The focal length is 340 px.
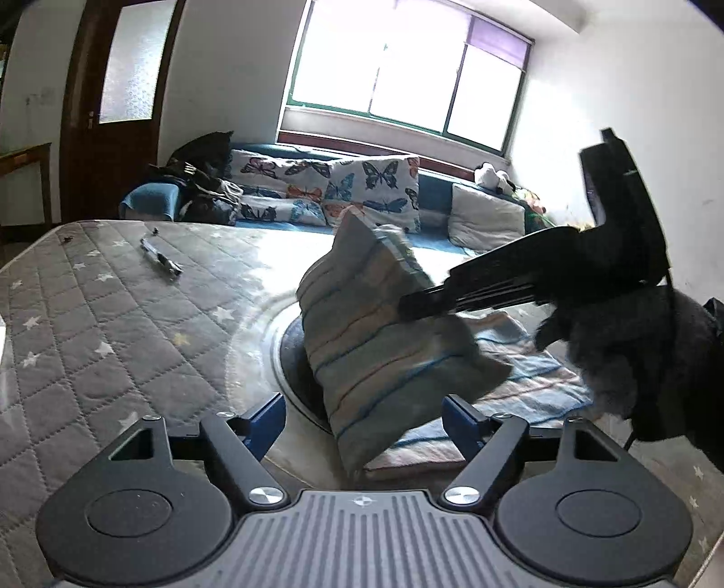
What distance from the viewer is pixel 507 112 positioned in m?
2.593

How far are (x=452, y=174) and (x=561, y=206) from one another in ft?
2.940

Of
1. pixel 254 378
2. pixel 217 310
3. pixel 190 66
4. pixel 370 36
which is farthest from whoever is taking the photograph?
pixel 370 36

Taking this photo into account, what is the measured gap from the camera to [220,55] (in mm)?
1416

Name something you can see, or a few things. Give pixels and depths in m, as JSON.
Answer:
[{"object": "black bag", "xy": [204, 158], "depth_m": 1.547}]

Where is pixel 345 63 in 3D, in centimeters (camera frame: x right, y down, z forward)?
(-16.3, -209.9, 219.2)

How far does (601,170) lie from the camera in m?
0.134

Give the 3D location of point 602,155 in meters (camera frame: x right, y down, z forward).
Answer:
(0.131, -0.088, 0.133)

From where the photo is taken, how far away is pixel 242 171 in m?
1.654

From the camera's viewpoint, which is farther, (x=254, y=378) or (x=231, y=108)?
(x=231, y=108)

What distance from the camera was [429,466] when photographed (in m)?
0.207

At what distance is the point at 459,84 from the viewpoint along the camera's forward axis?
7.893 ft

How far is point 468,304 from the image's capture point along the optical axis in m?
0.202

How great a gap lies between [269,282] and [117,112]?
2604 millimetres

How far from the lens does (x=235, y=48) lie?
1.413 meters

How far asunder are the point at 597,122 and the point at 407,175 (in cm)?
155.8

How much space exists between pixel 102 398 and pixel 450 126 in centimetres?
316.6

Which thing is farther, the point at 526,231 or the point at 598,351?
the point at 526,231
